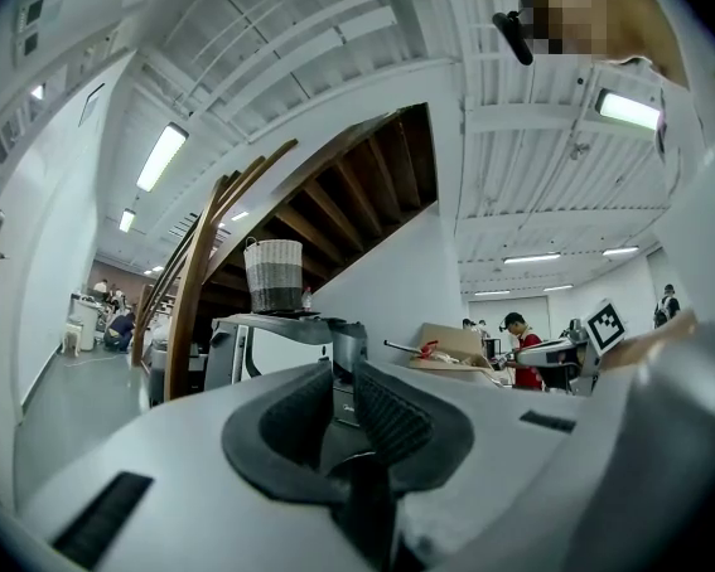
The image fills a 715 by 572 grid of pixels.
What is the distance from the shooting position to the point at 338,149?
3.425ft

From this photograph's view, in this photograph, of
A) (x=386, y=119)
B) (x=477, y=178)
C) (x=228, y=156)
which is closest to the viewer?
(x=386, y=119)

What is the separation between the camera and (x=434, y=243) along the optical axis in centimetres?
208.9

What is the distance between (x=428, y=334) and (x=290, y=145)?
204.8 cm

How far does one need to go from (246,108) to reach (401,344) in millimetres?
2605

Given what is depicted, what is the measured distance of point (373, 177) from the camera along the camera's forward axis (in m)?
1.43

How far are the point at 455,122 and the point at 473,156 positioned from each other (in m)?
0.71

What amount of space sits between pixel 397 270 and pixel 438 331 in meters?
0.80

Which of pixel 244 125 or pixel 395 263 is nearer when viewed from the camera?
pixel 244 125

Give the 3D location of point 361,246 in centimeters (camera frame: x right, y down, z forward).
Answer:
(4.6, -45.5, 214.3)

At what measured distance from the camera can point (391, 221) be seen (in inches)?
82.93

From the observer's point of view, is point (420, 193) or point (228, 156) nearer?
point (228, 156)

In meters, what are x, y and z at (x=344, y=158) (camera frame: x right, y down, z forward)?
(-0.080, -0.922, 1.196)

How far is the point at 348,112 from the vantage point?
0.97 m

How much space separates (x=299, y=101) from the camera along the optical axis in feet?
3.34

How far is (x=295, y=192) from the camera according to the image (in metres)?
1.13

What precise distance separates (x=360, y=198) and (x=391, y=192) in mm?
345

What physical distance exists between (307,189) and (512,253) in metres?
4.42

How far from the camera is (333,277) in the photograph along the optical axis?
2306 millimetres

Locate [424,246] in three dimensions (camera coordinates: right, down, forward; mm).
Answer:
(775, -451, 2115)

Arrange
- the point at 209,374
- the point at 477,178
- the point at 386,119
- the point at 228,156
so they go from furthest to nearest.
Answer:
the point at 477,178 > the point at 228,156 > the point at 386,119 > the point at 209,374

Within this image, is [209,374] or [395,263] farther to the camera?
[395,263]

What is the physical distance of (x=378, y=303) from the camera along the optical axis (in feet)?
7.02
